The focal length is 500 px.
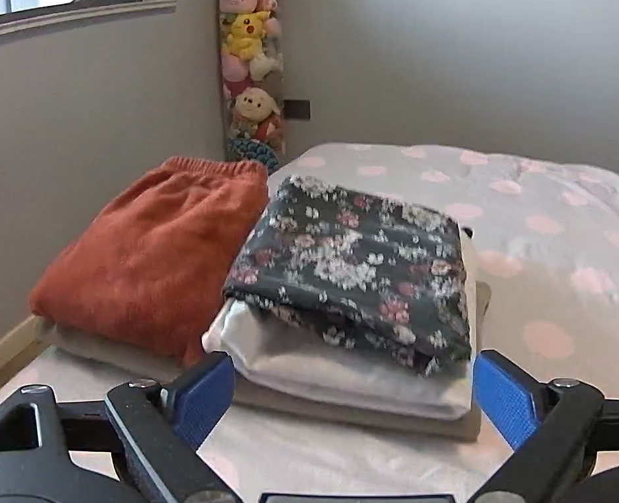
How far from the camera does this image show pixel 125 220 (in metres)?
0.555

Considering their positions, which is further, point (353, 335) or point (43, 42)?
point (43, 42)

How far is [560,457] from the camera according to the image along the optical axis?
69 mm

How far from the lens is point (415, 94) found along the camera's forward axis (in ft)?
6.030

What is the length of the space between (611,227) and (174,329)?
2.464 ft

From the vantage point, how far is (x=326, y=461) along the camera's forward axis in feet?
1.397

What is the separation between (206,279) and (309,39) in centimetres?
166.3

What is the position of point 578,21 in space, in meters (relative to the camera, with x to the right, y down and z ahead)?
(0.951, -0.832, 1.459)

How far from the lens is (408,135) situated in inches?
75.80

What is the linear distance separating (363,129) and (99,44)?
1098 millimetres

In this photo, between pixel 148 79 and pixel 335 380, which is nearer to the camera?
pixel 335 380

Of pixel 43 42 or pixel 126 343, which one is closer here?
pixel 126 343

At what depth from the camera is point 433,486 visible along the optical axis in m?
0.389

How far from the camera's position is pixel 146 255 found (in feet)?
1.700

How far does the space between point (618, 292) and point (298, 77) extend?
1.683m

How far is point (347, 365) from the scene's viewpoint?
430mm

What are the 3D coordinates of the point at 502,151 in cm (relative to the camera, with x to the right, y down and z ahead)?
(73.5, -38.5, 178.0)

